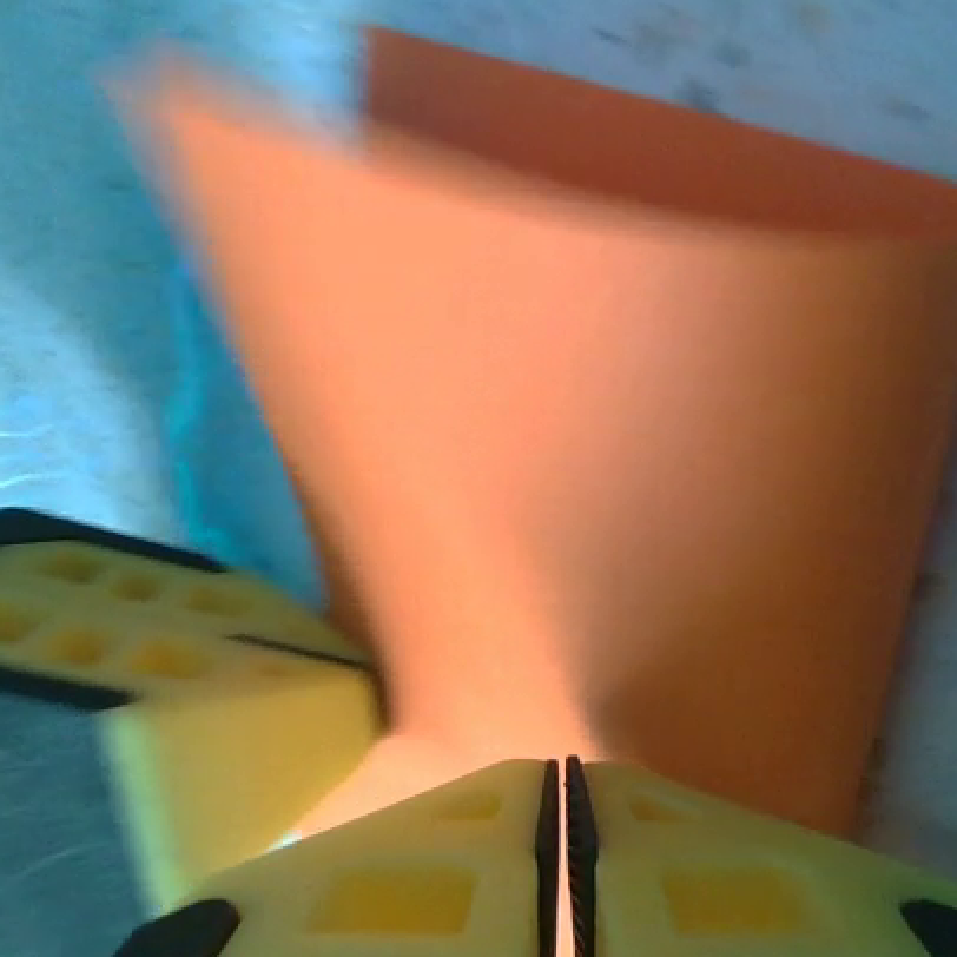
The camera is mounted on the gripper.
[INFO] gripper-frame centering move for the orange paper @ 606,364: right: 0.4 centimetres; up: 4.2 centimetres
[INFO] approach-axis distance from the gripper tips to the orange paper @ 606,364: 1.4 centimetres
